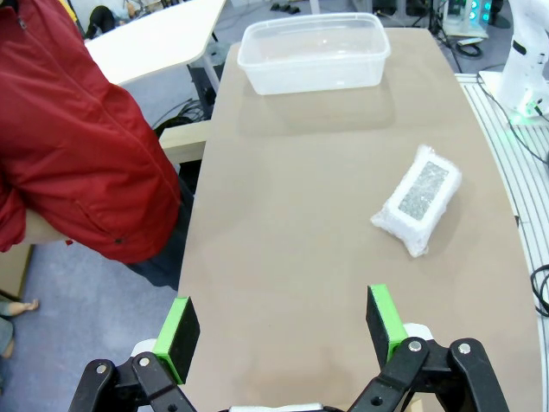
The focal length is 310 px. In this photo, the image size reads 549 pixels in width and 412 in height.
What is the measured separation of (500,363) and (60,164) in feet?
2.540

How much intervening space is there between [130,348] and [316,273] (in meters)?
1.411

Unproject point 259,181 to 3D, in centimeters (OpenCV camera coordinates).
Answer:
(-2.7, -4.6, 58.4)

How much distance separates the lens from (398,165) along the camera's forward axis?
54.4cm

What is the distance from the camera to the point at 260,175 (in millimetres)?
592

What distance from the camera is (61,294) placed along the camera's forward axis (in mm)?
1649

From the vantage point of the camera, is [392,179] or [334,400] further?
[392,179]

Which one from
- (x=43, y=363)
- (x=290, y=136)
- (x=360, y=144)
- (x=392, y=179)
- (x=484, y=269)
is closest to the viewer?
(x=484, y=269)

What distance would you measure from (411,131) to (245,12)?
3.002 m

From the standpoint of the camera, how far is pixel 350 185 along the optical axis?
542 millimetres

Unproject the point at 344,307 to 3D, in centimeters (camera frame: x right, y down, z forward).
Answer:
(10.3, 15.0, 44.1)

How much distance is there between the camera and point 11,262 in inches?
63.51

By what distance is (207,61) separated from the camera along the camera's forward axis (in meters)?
1.194

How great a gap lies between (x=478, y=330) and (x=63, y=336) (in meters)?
2.059

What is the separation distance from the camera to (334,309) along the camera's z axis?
1.451 feet

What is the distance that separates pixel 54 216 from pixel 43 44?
321mm

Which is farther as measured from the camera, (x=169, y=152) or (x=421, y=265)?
(x=169, y=152)

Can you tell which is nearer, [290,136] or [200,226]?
[200,226]

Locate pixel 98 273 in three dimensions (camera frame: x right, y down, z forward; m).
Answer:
(-1.070, 0.406, 1.667)

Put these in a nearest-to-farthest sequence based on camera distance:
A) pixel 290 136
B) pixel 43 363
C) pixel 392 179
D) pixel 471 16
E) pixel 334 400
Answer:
pixel 334 400 < pixel 392 179 < pixel 290 136 < pixel 43 363 < pixel 471 16

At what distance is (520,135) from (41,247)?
2775 mm

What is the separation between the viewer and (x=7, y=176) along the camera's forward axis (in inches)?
15.40

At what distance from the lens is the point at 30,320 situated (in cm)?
159.0
